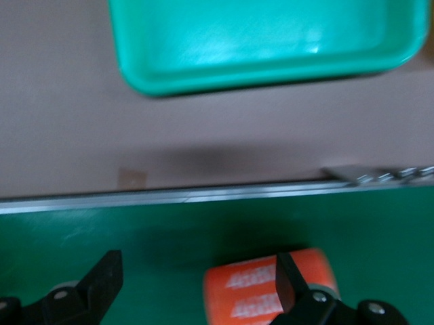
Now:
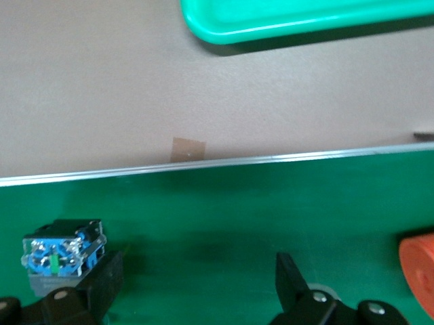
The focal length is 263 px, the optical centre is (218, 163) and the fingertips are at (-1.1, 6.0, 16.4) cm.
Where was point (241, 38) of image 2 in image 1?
[170, 90]
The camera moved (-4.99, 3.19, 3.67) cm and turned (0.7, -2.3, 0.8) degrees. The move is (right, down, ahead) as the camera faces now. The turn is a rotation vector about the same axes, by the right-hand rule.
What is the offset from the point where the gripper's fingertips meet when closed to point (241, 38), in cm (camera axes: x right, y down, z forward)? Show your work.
Same point in image 1: (170, 90)
Lens distortion: small
Without the rotation = (170, 90) rotated by (-0.7, 2.3, -0.8) degrees = (180, 95)
Shift in x = 180 - 241 = -61 px
Pixels from centre = 180 - 218 = -38 px
Depth = (focal length · move right - pixels from centre · move ahead) / shift = (263 · (-4.99) - (-38) · 3.67) / (-61) = (-1312.37 - (-139.46)) / (-61) = -1172.91 / (-61) = 19.2 cm
Right of the camera = (x - centre x) · depth / focal length = (241 - 218) · 19.2 / 263 = 1.7 cm
Down from the camera = (y - centre y) · depth / focal length = (38 - 163) · 19.2 / 263 = -9.1 cm
Offset = (right, down, depth) - fingertips = (1.7, -9.1, 19.2) - (-1.1, 6.0, 16.4) = (2.8, -15.1, 2.8) cm
Is that point where the fingertips would close? no
